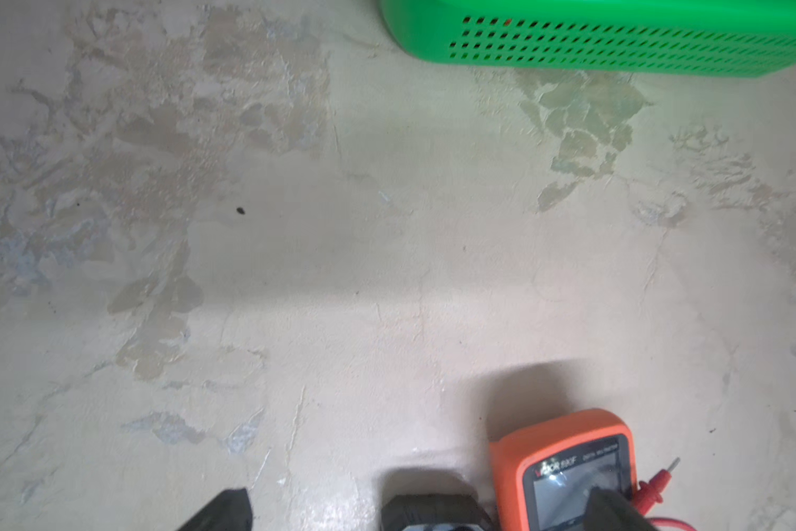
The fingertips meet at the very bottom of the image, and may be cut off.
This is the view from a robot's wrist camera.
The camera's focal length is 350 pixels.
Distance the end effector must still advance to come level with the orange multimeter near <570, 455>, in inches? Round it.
3

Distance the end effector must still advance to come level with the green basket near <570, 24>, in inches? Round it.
6

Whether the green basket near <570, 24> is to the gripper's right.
yep

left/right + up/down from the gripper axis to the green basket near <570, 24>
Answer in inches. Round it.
3 right / 5 up

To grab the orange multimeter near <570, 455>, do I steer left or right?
right

